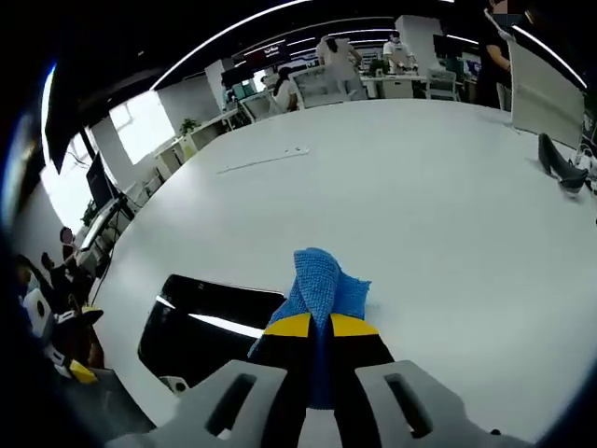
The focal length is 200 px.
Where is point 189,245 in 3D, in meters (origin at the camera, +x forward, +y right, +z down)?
(0.308, -0.214, 0.034)

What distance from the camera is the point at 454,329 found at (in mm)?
120

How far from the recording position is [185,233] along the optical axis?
0.343 m

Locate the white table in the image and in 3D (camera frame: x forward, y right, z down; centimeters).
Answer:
(420, 196), at (24.7, 16.1, -4.4)

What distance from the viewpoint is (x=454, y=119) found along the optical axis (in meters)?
0.441

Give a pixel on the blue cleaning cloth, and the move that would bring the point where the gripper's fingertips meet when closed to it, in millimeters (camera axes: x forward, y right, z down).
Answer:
[322, 285], offset (-18, -3, -22)

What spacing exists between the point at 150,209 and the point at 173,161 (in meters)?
4.218

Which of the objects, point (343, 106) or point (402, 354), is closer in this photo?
point (402, 354)

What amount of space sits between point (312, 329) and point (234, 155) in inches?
25.68

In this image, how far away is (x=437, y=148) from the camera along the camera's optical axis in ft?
1.090

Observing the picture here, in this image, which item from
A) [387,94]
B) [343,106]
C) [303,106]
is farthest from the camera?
[387,94]

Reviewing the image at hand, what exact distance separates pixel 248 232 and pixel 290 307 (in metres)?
0.196

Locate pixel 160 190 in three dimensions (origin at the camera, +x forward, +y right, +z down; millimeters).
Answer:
(675, -648, -159)

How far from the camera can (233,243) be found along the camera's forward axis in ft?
0.916

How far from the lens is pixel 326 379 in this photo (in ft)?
0.259

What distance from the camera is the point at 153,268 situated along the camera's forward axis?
0.294 metres

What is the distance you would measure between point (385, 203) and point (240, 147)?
0.613 m

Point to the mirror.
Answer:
(210,329)

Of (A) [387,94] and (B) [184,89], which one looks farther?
(B) [184,89]

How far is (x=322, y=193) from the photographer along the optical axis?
0.309 meters
